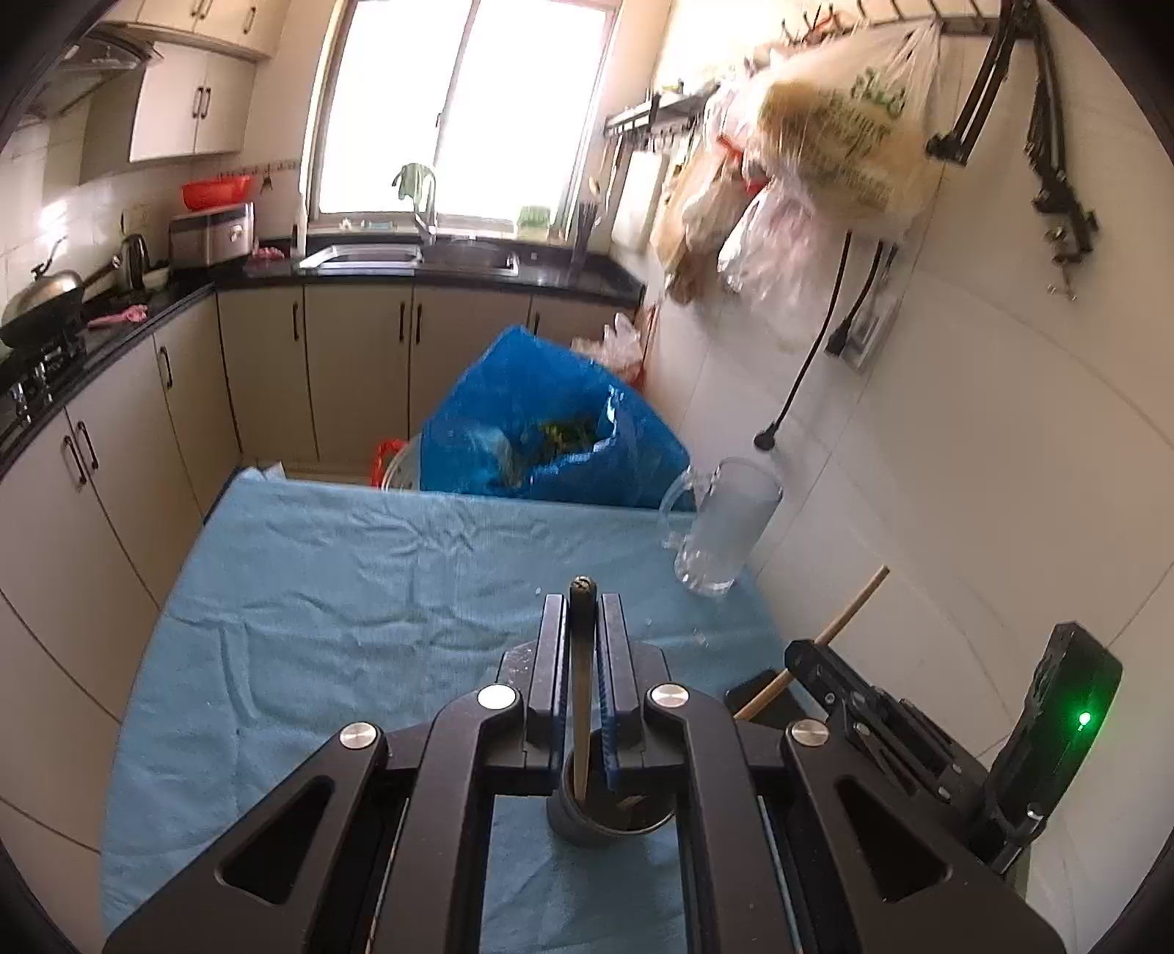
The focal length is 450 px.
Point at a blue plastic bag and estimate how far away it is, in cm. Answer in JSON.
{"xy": [483, 439], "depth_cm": 76.0}
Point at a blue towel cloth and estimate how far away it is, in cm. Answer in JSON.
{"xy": [320, 607], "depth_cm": 38.6}
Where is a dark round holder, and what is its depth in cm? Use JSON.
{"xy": [596, 823], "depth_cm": 22.0}
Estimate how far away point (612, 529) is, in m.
0.580
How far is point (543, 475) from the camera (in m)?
0.627
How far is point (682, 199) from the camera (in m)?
0.880
